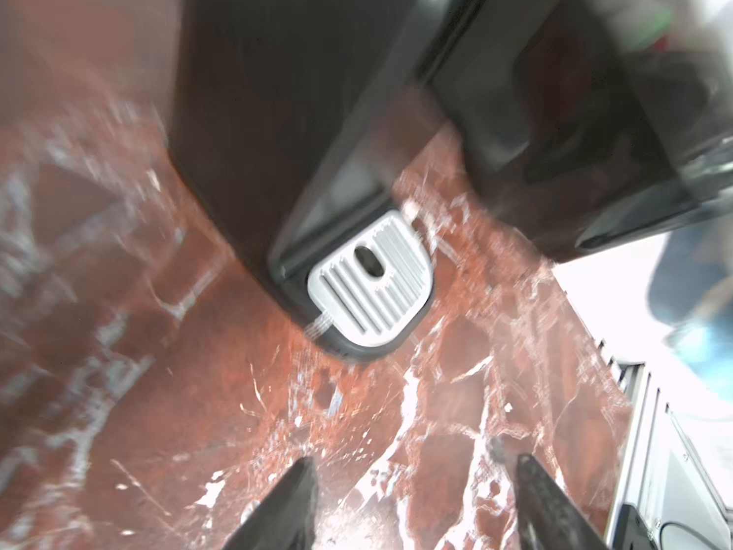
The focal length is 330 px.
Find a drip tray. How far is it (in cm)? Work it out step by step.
Position in the image: (370, 282)
Endpoints: (342, 245), (404, 329)
Span in pixels = sqrt((404 - 342)^2 + (329 - 245)^2) = 104 px
Real span: about 7.1 cm
Depth = focal length * real span / span in pixels = 330 * 7.1 / 104 = 22.5 cm
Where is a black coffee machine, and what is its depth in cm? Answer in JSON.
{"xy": [320, 81], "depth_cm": 11.4}
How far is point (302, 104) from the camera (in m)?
0.124
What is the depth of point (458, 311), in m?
0.315
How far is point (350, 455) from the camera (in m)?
0.219
